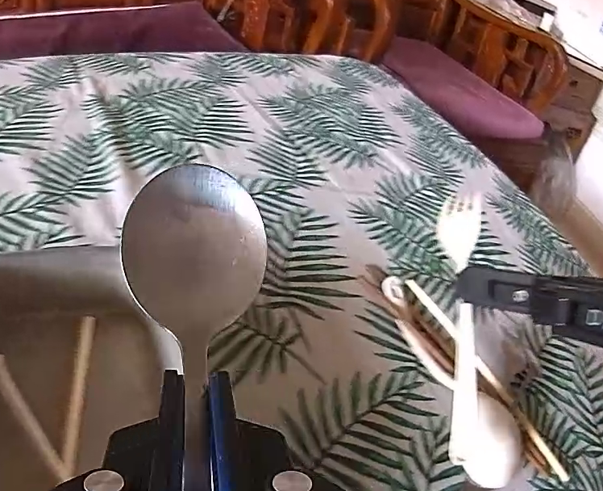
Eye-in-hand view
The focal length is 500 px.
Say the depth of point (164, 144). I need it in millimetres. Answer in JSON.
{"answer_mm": 448}

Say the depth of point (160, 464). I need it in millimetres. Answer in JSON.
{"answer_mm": 82}

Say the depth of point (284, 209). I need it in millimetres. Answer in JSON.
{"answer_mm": 422}

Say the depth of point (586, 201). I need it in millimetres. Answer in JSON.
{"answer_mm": 1754}

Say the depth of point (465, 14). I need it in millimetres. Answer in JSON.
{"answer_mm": 1452}

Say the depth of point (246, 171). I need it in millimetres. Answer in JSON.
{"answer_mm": 448}

